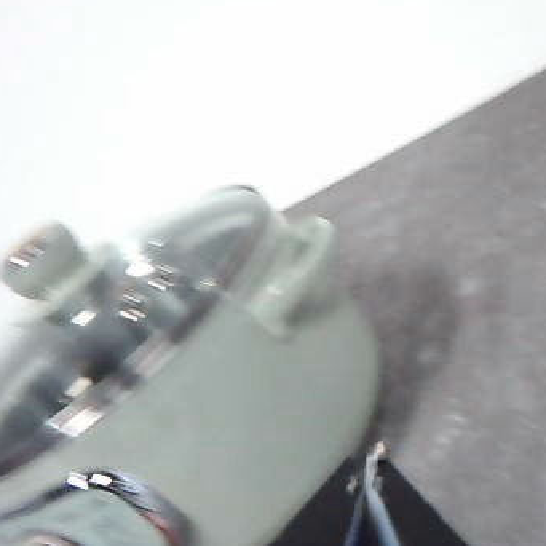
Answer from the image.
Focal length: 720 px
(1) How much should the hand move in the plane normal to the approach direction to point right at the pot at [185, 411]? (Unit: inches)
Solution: Left: 3.2 inches; down: 3.1 inches
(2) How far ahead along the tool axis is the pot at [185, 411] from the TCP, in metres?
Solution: 0.182 metres
